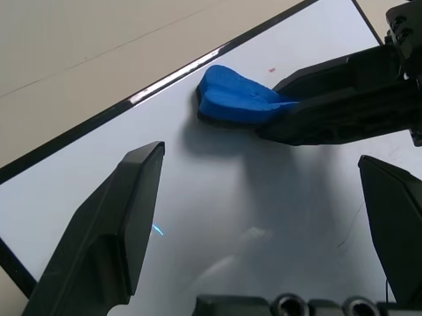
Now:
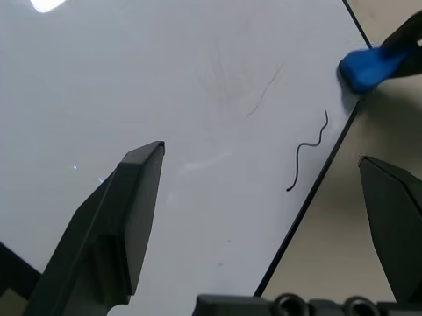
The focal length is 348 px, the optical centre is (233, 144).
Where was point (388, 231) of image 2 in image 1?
on the gripper
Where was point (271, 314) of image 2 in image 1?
on the gripper
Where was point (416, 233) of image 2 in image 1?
on the gripper
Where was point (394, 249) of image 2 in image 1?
on the gripper
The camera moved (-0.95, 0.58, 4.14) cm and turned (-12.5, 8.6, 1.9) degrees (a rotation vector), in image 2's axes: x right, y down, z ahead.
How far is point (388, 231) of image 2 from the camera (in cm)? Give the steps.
In image 1: it moves with the camera, so can't triangulate
Estimated depth ≈ 10.2 cm
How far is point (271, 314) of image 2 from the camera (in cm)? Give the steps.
In image 1: it moves with the camera, so can't triangulate
Estimated depth ≈ 5.8 cm
